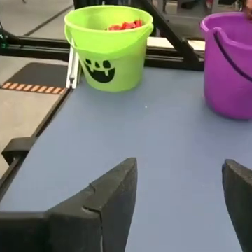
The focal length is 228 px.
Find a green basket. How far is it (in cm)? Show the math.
Location: (107, 45)
Edges: (73, 48), (146, 48)
Span in pixels = 146 - 73 = 73 px
Actual span ≈ 12.0 cm
Distance from the camera = focal length * actual span / span in pixels = 228 * 12.0 / 73 = 37.5 cm
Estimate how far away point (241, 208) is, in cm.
8.6
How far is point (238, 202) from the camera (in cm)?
8.8
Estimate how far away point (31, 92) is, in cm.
181.7
